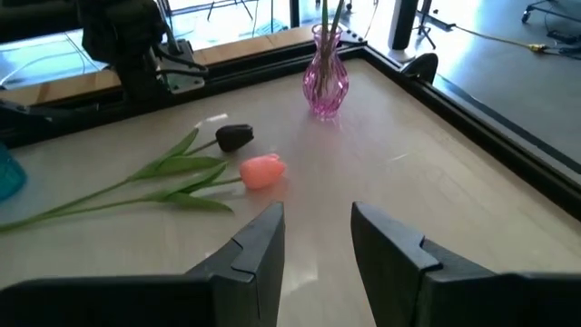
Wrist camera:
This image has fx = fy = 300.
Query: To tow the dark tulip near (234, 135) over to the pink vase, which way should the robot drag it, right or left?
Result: right
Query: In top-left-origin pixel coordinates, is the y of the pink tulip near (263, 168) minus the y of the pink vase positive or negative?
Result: positive
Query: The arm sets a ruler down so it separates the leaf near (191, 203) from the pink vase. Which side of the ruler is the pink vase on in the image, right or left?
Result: right
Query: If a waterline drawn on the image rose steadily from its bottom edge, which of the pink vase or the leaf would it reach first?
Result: the leaf
